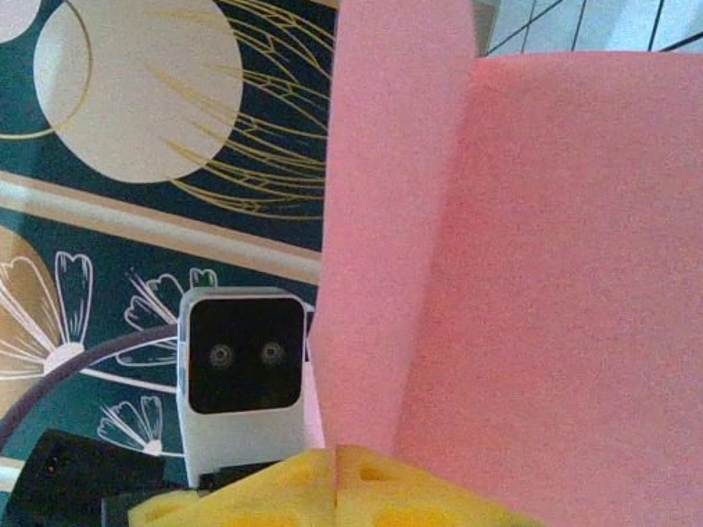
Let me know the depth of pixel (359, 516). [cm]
6.7

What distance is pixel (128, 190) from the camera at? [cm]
67.8

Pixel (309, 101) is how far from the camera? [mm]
709

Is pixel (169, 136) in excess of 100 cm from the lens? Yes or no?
No.

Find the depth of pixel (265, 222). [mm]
706

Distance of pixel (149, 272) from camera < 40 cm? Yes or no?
No.

